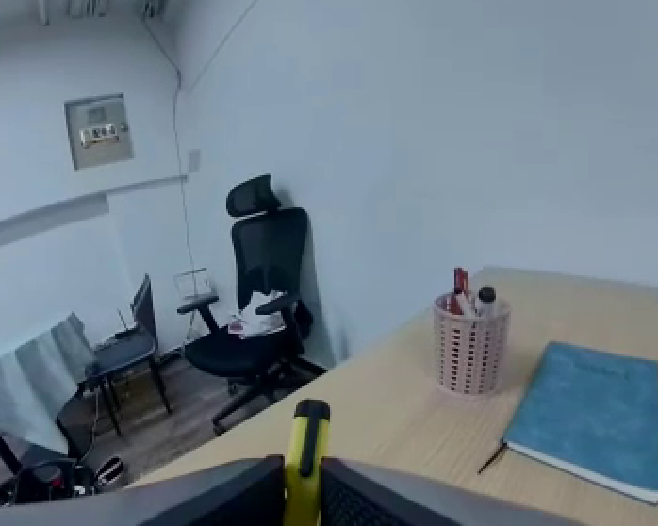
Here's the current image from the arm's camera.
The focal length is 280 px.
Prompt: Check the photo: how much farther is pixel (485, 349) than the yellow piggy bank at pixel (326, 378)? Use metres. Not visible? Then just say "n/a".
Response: n/a

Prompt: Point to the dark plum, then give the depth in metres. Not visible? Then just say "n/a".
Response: n/a

